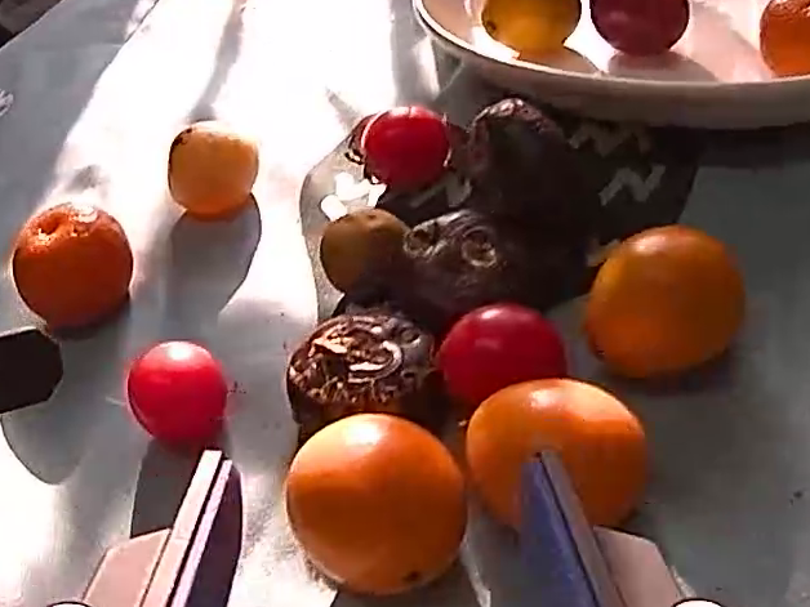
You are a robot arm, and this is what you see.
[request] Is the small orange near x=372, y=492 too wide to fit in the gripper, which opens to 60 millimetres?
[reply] Nope.
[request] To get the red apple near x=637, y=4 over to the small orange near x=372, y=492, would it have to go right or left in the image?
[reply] left
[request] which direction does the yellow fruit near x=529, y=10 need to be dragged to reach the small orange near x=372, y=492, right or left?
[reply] left
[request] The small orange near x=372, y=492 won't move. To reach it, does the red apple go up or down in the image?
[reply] down
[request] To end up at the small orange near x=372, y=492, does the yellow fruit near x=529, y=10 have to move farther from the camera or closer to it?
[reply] closer
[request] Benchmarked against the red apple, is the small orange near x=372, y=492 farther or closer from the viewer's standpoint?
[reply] closer
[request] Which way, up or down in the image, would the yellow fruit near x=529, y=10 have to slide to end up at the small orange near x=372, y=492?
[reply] down
